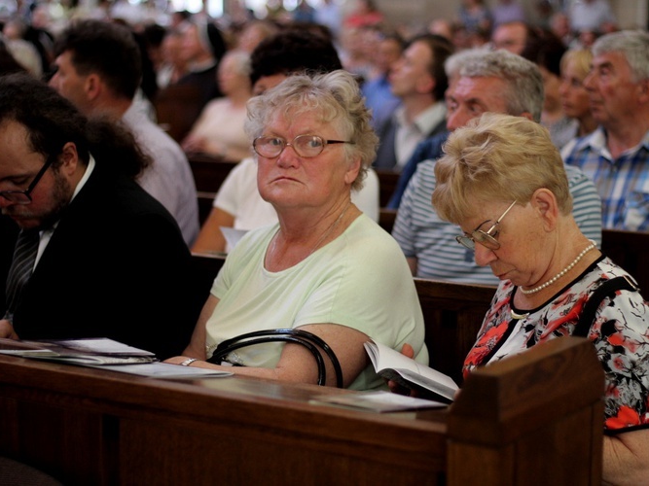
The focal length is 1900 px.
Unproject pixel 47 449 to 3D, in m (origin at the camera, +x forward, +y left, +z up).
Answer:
(3.67, 0.54, -0.40)

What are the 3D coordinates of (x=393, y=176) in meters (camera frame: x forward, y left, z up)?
(10.32, -0.38, 0.36)

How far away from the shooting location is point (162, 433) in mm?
3406

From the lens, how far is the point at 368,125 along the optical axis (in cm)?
537

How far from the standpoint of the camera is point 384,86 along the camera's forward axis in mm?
15622

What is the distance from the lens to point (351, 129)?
5259 millimetres

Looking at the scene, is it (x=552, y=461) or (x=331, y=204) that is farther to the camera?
(x=331, y=204)

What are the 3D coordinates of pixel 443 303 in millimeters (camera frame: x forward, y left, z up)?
(5558, -348, -178)

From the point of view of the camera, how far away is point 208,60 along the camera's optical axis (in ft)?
60.3

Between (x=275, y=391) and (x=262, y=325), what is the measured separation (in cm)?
166

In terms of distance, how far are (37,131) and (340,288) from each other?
1223mm

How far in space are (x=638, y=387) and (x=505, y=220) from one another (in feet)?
1.96

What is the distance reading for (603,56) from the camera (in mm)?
8972

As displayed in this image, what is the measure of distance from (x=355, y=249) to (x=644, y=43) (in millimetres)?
4236

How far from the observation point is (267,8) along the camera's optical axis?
28962 millimetres

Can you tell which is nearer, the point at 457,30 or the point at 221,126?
the point at 221,126

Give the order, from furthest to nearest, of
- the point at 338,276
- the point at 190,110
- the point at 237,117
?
the point at 190,110, the point at 237,117, the point at 338,276

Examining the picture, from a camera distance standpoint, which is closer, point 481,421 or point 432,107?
point 481,421

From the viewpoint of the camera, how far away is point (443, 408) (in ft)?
10.8

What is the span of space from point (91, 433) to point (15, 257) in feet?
8.42

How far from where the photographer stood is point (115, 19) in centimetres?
1747

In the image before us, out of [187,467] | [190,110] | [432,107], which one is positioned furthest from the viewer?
[190,110]

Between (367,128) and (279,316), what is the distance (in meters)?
0.66
